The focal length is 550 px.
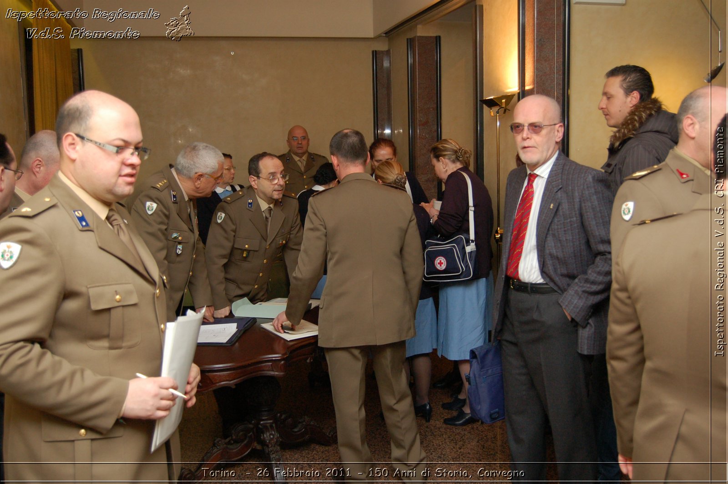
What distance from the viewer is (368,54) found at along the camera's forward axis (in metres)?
8.02

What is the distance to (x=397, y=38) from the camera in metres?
7.46

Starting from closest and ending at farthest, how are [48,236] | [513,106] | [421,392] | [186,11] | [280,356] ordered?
1. [48,236]
2. [280,356]
3. [421,392]
4. [513,106]
5. [186,11]

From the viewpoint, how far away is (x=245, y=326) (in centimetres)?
298

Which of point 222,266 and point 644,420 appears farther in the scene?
point 222,266

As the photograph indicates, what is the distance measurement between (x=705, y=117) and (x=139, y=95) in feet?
24.2

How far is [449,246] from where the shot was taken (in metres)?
3.61

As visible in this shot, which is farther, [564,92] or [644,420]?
[564,92]

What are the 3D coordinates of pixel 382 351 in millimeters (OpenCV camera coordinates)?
(96, 571, 2852)

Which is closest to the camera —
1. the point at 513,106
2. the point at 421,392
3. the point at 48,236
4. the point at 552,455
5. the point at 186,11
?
the point at 48,236

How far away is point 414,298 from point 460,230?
2.94 feet

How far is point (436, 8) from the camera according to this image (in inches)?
239

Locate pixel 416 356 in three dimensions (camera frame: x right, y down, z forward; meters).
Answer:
(0.36, 0.78, 3.74)

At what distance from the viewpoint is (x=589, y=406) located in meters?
2.42

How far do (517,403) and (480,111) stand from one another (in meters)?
3.40

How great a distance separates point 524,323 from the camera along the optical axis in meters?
2.49

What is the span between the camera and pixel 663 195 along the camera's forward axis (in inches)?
75.2

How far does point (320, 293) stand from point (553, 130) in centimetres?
242

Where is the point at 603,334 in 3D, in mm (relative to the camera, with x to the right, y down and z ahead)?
(1016, 394, 2322)

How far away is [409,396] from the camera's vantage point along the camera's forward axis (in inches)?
115

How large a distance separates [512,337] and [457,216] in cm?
122

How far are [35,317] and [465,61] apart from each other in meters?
6.22

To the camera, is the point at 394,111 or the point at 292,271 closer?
the point at 292,271
